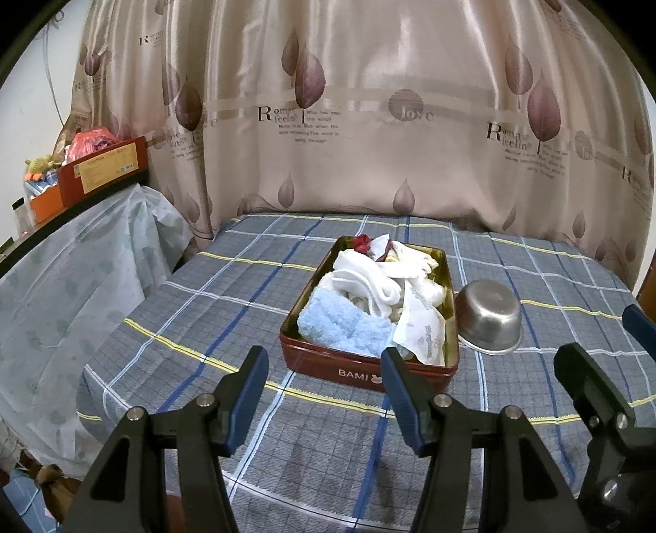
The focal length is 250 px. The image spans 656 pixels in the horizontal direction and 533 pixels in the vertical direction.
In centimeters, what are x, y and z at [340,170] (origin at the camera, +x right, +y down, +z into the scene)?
(4.0, -25.5, 52.9)

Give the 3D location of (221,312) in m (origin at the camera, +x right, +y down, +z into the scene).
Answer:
(-0.146, 0.042, 0.338)

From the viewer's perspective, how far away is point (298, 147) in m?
0.520

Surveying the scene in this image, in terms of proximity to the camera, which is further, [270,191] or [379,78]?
[270,191]

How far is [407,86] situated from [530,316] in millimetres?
503

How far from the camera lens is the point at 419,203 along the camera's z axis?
53.5 centimetres

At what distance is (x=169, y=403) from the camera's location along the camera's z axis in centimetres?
21.1

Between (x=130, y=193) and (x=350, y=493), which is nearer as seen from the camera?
(x=350, y=493)

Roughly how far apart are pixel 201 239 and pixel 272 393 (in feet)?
1.909

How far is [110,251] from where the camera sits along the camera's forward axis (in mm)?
575

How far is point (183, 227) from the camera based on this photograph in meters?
0.795

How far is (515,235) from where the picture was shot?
49.1 cm

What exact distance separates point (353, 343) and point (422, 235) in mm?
362

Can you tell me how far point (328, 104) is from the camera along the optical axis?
438mm

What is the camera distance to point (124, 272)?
620 millimetres

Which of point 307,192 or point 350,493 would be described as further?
point 307,192

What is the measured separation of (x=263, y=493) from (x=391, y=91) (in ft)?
2.176
